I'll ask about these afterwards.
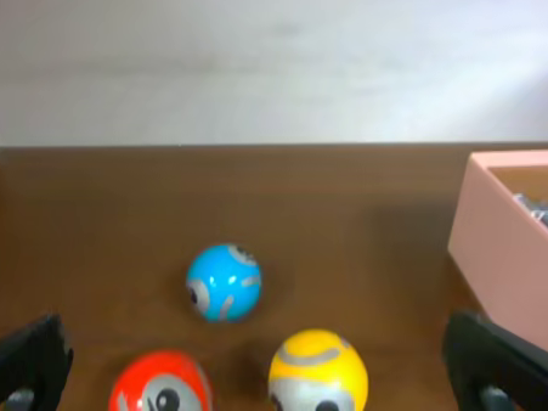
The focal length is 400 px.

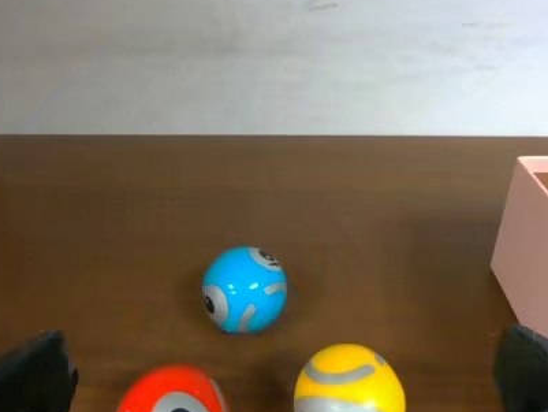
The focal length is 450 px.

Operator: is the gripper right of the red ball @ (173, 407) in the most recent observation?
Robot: yes
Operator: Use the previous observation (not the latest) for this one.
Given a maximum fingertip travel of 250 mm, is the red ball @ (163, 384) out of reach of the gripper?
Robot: no
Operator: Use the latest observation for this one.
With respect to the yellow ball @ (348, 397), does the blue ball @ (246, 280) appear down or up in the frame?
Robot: up
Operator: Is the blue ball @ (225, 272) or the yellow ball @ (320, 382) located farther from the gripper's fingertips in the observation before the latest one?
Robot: the blue ball
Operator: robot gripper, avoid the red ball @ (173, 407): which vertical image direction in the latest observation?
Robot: up
